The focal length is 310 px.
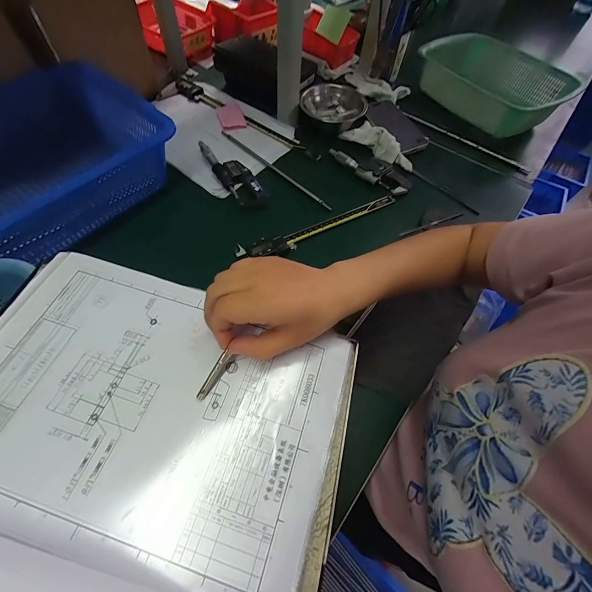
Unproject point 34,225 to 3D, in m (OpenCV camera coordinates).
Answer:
(-0.372, -0.100, 0.437)

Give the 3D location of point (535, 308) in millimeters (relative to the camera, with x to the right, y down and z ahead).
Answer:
(183, 9, 234)

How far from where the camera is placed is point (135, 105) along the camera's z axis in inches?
17.77

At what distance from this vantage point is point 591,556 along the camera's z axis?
159 mm

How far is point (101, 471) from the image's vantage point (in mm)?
225

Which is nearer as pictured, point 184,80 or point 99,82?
point 99,82

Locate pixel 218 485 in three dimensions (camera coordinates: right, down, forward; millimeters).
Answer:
(-57, 139, 225)

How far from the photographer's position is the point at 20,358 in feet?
0.86

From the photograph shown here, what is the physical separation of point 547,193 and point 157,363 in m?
1.74

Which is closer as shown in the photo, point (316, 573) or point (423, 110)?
point (316, 573)

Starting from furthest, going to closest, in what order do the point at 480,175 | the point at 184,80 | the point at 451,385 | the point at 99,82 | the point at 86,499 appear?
the point at 184,80 > the point at 480,175 > the point at 99,82 > the point at 451,385 > the point at 86,499

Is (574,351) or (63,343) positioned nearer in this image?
(574,351)

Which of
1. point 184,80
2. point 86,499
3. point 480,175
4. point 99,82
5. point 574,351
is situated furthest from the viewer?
point 184,80

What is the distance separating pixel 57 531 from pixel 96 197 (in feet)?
1.44

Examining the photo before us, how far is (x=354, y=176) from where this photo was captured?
0.55m

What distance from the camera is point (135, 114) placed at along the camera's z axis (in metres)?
0.46

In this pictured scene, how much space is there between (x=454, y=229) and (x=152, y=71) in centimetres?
63.3

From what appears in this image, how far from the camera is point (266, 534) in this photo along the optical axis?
213mm

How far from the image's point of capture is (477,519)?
214mm

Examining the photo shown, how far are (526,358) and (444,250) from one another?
12.9cm

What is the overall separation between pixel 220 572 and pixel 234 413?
98 millimetres

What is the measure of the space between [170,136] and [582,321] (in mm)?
493

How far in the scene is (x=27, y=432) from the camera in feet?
0.77
